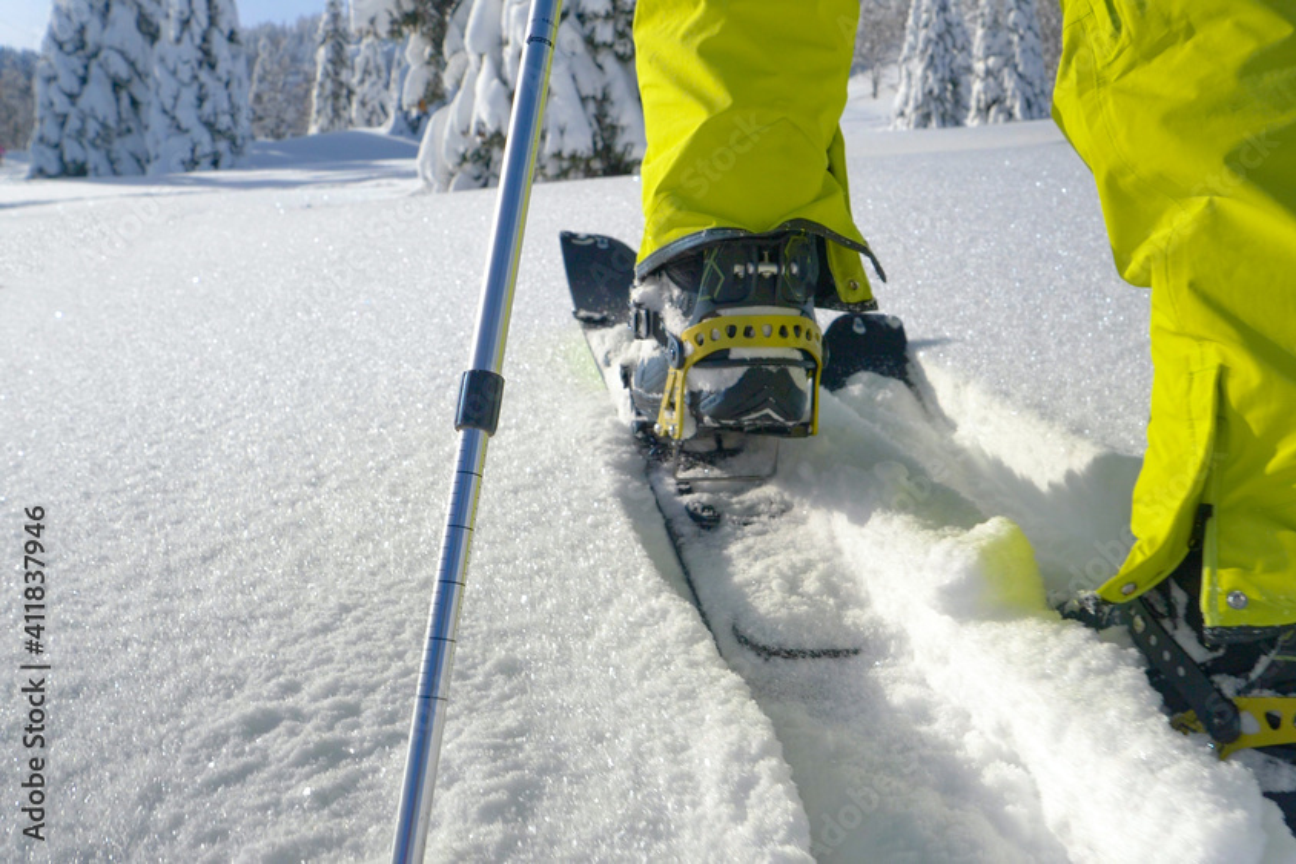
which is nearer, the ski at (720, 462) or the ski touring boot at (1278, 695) The ski touring boot.
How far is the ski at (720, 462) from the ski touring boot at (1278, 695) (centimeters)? 46.7 centimetres.
